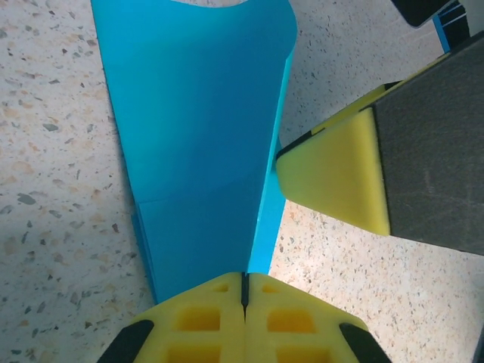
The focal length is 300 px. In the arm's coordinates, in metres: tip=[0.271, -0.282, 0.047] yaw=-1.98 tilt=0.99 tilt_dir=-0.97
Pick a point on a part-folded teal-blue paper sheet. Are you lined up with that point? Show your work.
Part-folded teal-blue paper sheet: pixel (197, 75)
Where the gripper would land if lowered straight down: (197, 286)
Offset right in the picture ≈ -0.006 m
Offset up in the picture ≈ 0.097 m
Picture right, in the arm's axes = (cos(yaw), sin(yaw)) = (cos(-1.98), sin(-1.98)) = (-0.398, -0.917)
Picture up, in the arm's axes = (-sin(yaw), cos(yaw)) = (0.917, -0.398)
Move = offset right * picture right + offset up * picture up = -0.006 * (-0.398, -0.917) + 0.097 * (0.917, -0.398) = (0.091, -0.033) m
Goal = tip + move = (0.271, -0.282) + (0.091, -0.033) = (0.362, -0.315) m
Length of the move = sqrt(0.091^2 + (-0.033)^2) = 0.097 m
Lined up (within 0.02 m)? 0.097 >= 0.02, so no
